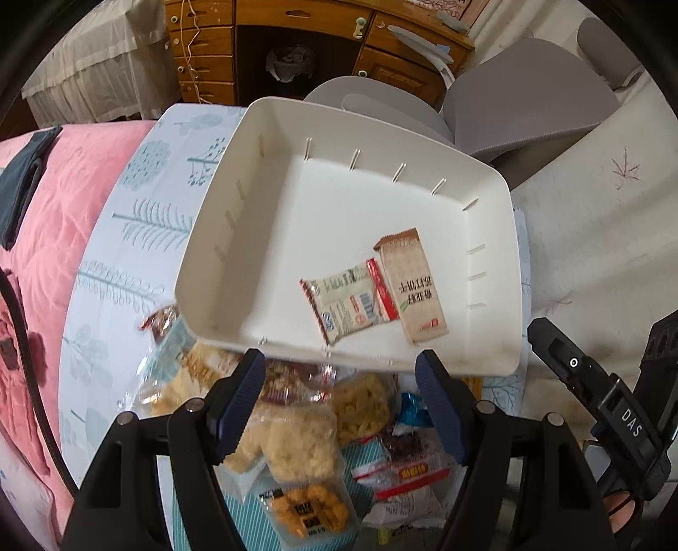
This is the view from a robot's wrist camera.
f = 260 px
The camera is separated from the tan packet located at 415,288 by 11 inches.
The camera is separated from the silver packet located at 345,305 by 11 inches.
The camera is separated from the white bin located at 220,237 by 9 inches.
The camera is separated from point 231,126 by 12 inches.
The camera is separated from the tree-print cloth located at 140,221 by 10 inches.
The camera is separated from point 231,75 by 31 inches.
